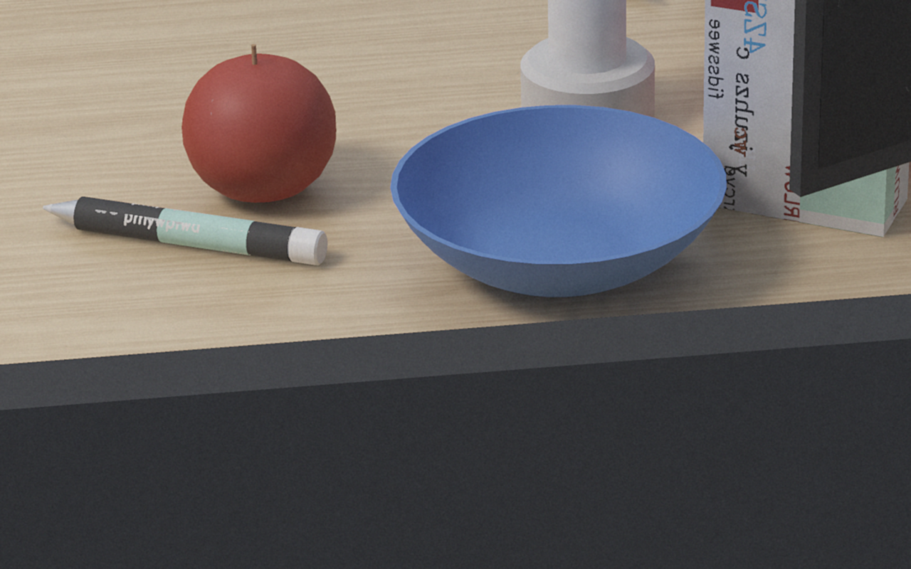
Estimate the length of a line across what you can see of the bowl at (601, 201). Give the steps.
True size: about 15.3 cm
Edges: (393, 201), (722, 201)
Size in the image = 722 - 393 = 329 px
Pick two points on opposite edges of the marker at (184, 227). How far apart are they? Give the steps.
True size: about 1.6 cm
Edges: (182, 245), (187, 211)
Size in the image = sqrt((187 - 182)^2 + (245 - 211)^2) = 34 px
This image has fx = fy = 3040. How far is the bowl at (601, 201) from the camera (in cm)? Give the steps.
Distance from the camera = focal length * true size / size in the image = 3040 * 15.3 / 329 = 141.4 cm
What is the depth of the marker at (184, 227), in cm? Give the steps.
Distance from the camera = focal length * true size / size in the image = 3040 * 1.6 / 34 = 143.1 cm
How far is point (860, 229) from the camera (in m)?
1.46
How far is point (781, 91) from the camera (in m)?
1.45
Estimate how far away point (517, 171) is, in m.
1.50
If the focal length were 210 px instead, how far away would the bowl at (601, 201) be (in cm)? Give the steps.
Distance from the camera = focal length * true size / size in the image = 210 * 15.3 / 329 = 9.8 cm
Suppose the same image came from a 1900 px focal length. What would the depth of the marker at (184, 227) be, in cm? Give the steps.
Distance from the camera = focal length * true size / size in the image = 1900 * 1.6 / 34 = 89.4 cm
